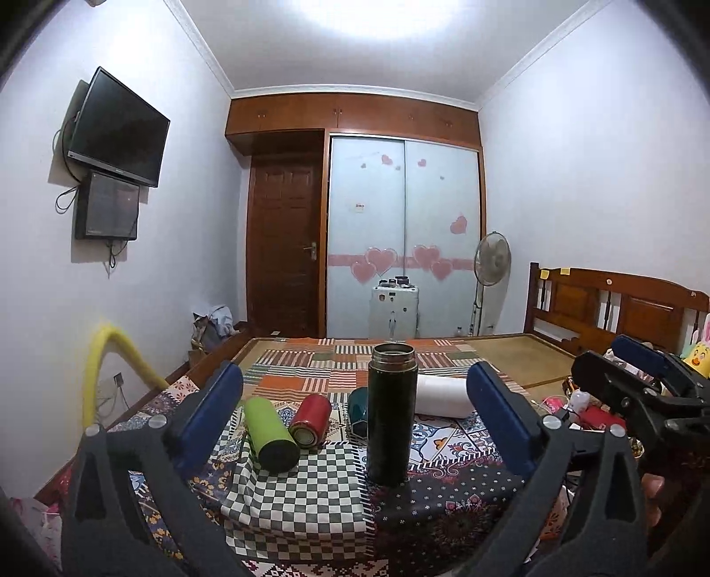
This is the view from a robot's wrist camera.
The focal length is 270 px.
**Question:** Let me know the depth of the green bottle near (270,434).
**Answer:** Roughly 34.6 cm.

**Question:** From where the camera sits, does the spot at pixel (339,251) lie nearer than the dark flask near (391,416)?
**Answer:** No.

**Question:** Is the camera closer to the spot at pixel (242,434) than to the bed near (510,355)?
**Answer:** Yes.

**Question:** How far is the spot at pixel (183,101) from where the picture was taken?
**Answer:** Roughly 131.8 cm.

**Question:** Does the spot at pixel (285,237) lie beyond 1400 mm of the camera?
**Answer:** Yes.

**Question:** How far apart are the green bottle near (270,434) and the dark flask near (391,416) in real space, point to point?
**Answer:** Roughly 18.3 cm.

